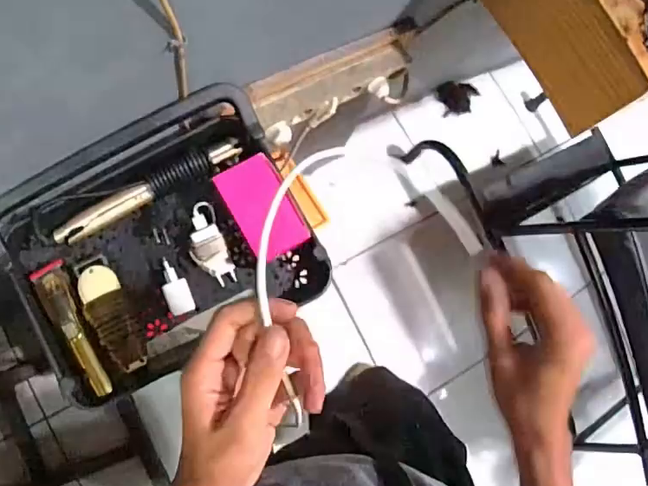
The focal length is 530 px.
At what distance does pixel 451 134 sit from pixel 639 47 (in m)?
0.95

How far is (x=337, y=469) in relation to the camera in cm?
40.8

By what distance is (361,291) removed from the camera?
1349 millimetres

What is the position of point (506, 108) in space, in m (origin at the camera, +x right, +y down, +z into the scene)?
(0.572, -0.418, 1.539)

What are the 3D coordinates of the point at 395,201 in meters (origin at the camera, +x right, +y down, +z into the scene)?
(0.192, -0.110, 1.405)

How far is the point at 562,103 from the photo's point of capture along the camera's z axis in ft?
2.19

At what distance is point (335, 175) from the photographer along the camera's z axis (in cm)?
137.7

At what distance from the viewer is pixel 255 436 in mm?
289

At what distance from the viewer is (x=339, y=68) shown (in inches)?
29.46

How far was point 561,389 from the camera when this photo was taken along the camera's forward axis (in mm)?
314

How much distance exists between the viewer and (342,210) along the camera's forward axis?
4.493 ft

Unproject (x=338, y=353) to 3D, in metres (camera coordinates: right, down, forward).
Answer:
(0.038, 0.271, 1.309)

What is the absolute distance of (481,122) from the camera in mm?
1502
